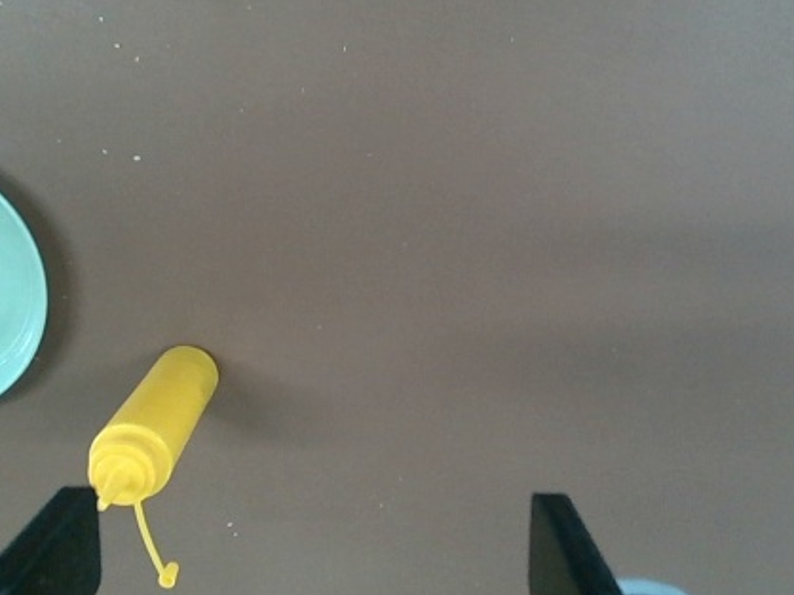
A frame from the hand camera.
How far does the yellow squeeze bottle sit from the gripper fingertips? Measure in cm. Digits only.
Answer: 27.0
